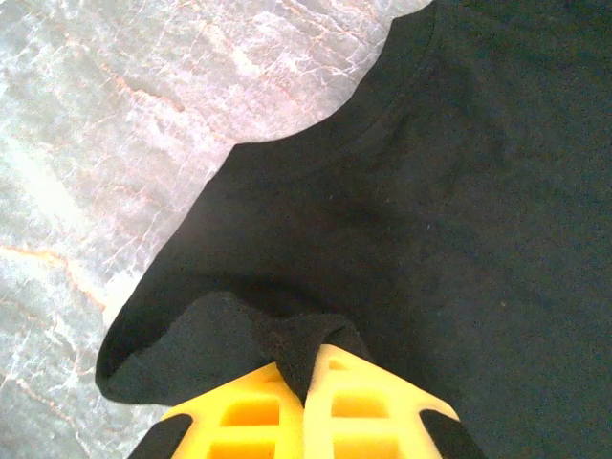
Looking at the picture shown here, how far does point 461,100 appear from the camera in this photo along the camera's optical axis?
0.760ft

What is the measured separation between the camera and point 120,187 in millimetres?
228

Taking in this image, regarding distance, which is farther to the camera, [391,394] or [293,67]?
[293,67]

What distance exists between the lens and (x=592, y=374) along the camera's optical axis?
0.795ft

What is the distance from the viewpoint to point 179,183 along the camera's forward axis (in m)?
0.23

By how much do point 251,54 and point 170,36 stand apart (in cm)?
4.9

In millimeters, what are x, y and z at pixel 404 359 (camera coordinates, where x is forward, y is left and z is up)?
(236, -65, -81)

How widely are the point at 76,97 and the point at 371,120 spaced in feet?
0.59

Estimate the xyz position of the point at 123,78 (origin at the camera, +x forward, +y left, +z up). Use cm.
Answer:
(22.5, 10.7, 9.1)

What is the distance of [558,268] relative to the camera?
9.38 inches

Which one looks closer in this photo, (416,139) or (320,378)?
(320,378)

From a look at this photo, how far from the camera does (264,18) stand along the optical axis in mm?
226

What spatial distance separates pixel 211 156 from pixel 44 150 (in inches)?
3.98

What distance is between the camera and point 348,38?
0.23 m

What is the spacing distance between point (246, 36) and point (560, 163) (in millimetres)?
211

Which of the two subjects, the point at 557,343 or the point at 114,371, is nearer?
the point at 114,371

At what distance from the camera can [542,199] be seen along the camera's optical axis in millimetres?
236

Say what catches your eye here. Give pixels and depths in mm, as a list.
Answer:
- t-shirt (429,221): 235 mm
- marbled grey table (86,143): 226 mm
